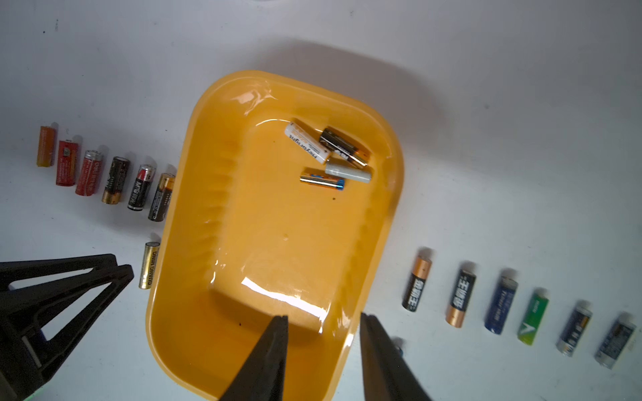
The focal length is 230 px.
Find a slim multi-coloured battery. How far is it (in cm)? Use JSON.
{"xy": [538, 302], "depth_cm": 20.0}
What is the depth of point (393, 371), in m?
0.063
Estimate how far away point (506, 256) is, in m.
0.207
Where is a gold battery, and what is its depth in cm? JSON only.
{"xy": [150, 256], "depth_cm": 23.9}
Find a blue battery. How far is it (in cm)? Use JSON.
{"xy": [507, 286], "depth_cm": 19.9}
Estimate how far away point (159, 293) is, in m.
0.182
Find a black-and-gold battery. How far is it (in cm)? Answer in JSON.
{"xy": [119, 167], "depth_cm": 23.6}
